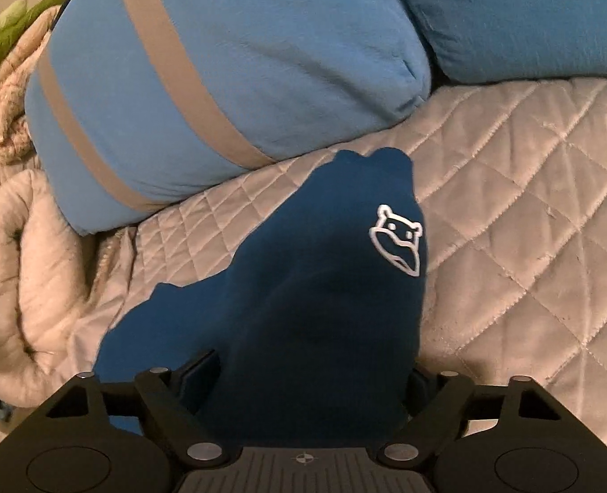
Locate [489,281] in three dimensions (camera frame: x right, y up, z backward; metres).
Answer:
(0.091, -0.015, -0.145)

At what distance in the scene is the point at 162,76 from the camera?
0.886ft

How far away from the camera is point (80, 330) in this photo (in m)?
0.377

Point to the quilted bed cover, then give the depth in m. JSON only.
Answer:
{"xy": [531, 241], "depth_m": 0.142}

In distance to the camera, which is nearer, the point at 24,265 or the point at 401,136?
the point at 401,136

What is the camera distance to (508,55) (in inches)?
6.89

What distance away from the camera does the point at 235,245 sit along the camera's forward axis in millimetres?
310

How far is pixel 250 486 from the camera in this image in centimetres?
4.5

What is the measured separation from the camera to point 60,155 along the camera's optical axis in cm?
38.7

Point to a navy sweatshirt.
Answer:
(321, 321)

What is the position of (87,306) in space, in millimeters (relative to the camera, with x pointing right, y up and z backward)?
(-342, -88, -443)

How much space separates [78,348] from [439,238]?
45.2 centimetres

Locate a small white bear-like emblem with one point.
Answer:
(397, 241)

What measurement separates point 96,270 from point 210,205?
321 mm

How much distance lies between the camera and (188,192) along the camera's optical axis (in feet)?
1.333

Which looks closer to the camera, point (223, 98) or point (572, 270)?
point (572, 270)

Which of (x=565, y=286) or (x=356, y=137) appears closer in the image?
(x=565, y=286)

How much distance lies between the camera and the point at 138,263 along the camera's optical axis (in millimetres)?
442

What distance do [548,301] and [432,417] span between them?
0.104m

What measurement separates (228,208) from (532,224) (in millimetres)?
293
